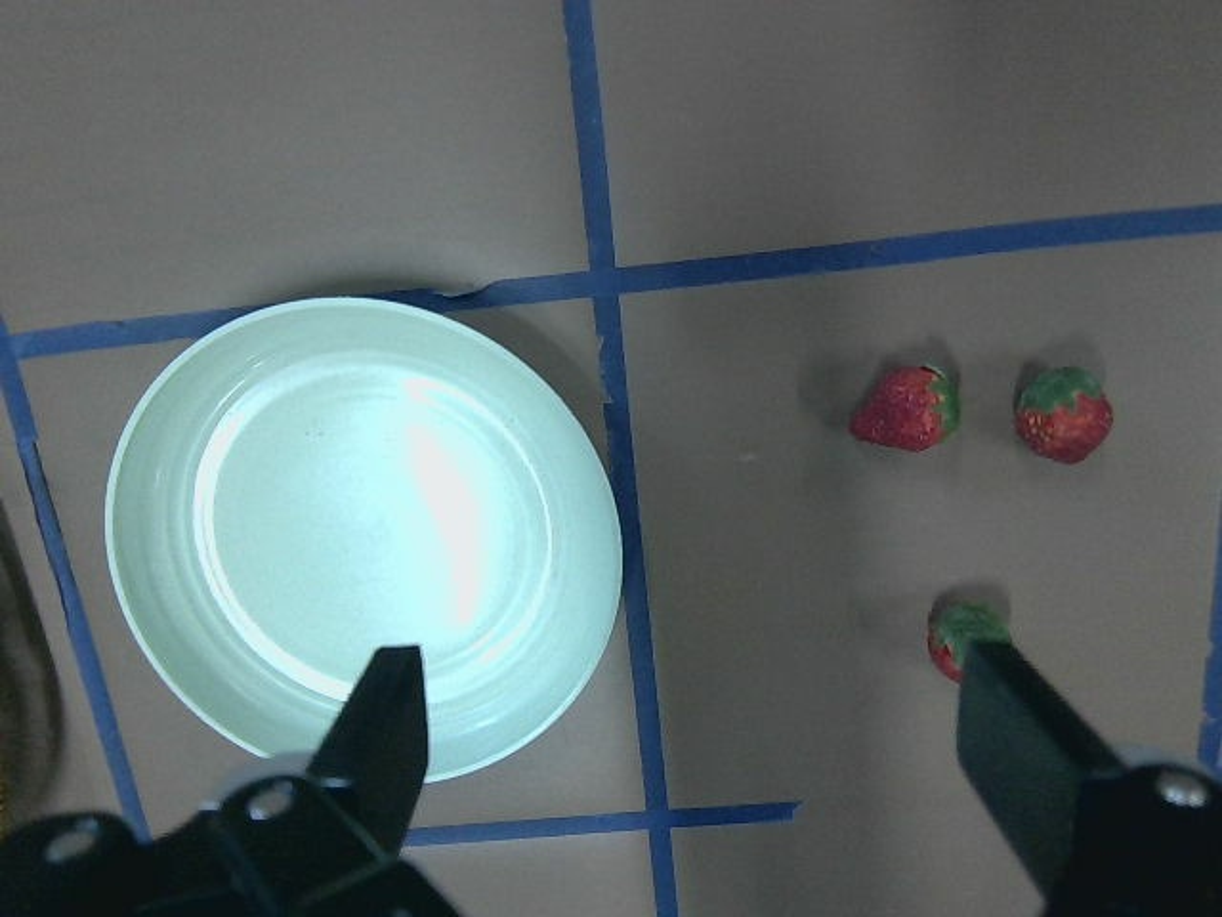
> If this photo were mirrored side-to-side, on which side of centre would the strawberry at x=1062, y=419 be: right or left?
left
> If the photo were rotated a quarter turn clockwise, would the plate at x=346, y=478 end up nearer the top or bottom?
top
